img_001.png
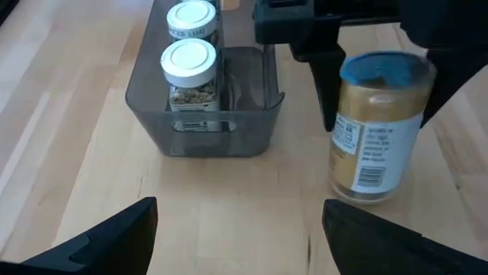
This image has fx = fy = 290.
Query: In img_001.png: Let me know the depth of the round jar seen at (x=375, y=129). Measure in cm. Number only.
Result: 19.3
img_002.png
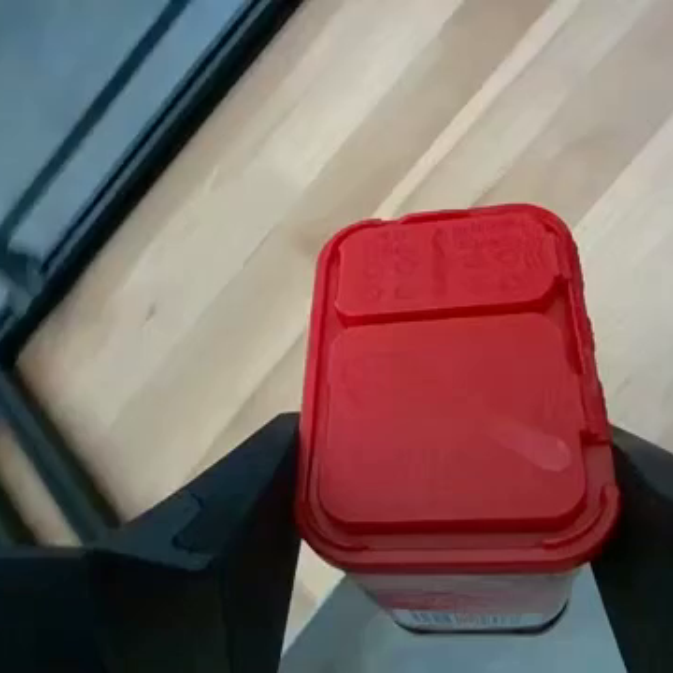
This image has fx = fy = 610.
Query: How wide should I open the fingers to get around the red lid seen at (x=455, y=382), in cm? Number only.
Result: 4.7
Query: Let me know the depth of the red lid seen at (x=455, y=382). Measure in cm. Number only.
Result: 9.7
